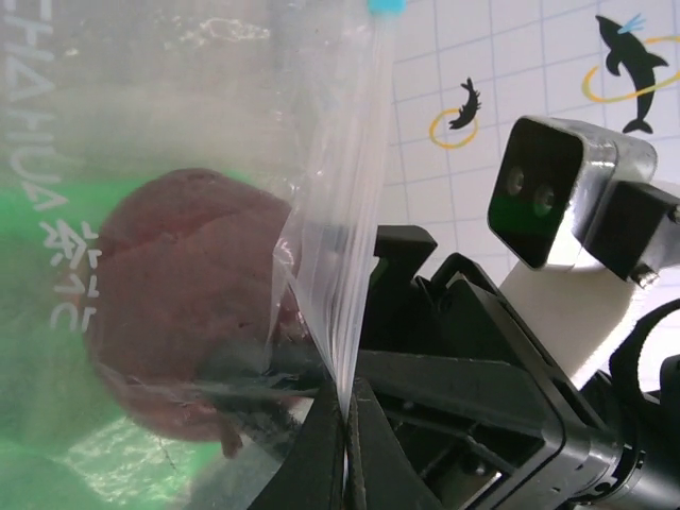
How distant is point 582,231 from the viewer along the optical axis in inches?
4.66

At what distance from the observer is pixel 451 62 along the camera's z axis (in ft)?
2.310

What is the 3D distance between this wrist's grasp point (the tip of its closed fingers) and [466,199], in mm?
671

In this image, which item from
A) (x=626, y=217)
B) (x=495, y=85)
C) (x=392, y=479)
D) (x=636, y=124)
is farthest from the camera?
(x=495, y=85)

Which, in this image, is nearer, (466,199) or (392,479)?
(392,479)

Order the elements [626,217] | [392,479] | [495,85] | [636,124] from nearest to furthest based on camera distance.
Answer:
1. [392,479]
2. [626,217]
3. [636,124]
4. [495,85]

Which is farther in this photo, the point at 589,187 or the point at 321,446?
the point at 589,187

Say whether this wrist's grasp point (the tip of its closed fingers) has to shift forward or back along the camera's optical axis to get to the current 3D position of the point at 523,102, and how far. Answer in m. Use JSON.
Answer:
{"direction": "forward", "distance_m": 0.573}

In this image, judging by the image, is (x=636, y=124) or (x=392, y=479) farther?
(x=636, y=124)

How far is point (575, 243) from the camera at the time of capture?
0.392 ft

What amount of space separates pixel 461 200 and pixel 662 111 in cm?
30.7

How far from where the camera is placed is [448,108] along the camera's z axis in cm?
71.3

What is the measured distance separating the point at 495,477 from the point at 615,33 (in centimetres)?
74.3

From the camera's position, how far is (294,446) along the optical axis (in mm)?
65

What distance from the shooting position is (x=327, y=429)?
2.74 inches

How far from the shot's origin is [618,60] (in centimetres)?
61.3

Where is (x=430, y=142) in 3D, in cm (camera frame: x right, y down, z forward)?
(16.2, -20.0, 73.0)

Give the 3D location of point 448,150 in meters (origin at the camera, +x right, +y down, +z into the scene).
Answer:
(0.191, -0.185, 0.720)

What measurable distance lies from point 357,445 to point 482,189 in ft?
2.292

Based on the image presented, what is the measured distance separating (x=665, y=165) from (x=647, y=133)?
5.3 cm

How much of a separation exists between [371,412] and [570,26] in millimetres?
762

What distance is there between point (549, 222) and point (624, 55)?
26.47 inches

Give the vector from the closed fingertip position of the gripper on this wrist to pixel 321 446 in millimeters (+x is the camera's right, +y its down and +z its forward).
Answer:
(-4, -3, -31)

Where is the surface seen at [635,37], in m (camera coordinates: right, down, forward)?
(0.435, -0.321, 0.603)

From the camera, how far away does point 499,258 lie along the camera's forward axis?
0.705m

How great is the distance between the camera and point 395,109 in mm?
747
